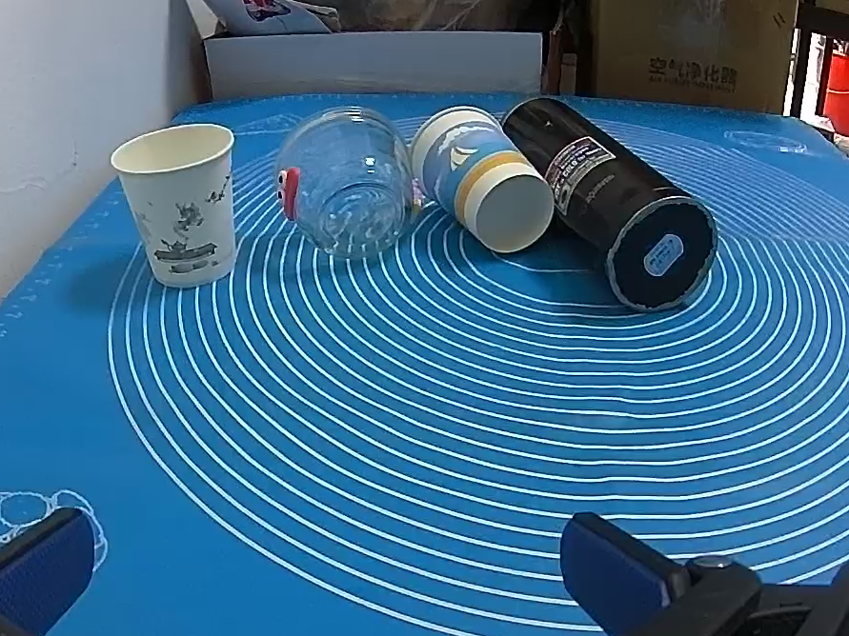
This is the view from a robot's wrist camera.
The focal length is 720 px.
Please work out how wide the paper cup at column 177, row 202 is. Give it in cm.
about 5.7 centimeters
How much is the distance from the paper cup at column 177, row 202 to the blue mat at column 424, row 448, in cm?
about 18.8 centimeters
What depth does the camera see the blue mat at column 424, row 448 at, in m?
about 0.289 meters
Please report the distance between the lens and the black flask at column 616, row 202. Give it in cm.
about 34.2 centimeters
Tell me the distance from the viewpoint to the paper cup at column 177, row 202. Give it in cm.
about 37.1 centimeters
